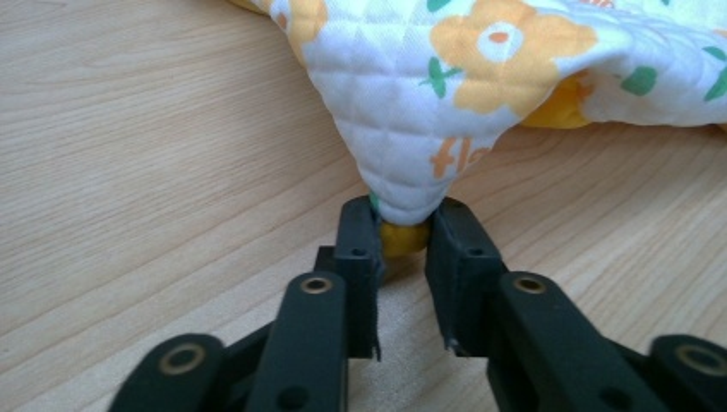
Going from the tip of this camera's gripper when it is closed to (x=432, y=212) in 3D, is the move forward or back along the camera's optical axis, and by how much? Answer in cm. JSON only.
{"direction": "back", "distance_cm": 2.3}

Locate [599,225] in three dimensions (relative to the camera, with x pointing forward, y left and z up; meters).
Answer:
(0.127, -0.081, -0.007)

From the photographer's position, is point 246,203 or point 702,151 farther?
point 702,151

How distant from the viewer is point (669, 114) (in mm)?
99

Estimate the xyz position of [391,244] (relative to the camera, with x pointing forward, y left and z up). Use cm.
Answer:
(9.3, -0.7, -1.0)

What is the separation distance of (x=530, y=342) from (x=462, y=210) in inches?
1.53

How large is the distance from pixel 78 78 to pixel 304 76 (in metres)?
0.09

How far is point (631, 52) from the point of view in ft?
0.22

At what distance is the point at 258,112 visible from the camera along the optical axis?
0.482ft

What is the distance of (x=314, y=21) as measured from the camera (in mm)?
70

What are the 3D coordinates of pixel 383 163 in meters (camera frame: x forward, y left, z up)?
(0.078, -0.004, 0.009)

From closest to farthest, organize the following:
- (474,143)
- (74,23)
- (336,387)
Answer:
1. (336,387)
2. (474,143)
3. (74,23)

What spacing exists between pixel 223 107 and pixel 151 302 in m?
0.08

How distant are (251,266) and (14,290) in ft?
0.22

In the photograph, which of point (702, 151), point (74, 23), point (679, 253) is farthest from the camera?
point (74, 23)

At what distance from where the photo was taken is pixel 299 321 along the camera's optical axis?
0.06 meters

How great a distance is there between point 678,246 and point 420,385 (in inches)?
3.94

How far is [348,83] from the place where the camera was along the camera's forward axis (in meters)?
0.07

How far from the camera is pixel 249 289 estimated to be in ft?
0.36

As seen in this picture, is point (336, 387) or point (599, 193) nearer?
point (336, 387)

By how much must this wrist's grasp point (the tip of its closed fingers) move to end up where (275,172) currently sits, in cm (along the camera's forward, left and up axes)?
(1.9, 4.1, 1.9)

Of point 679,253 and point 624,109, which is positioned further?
point 679,253

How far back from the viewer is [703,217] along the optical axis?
0.13 metres

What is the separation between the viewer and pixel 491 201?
0.13 meters

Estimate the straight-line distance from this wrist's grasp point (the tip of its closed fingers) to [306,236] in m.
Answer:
0.03

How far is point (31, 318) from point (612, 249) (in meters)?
0.18

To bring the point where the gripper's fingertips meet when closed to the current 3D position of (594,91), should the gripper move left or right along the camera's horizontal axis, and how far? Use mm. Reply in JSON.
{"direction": "right", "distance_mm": 45}
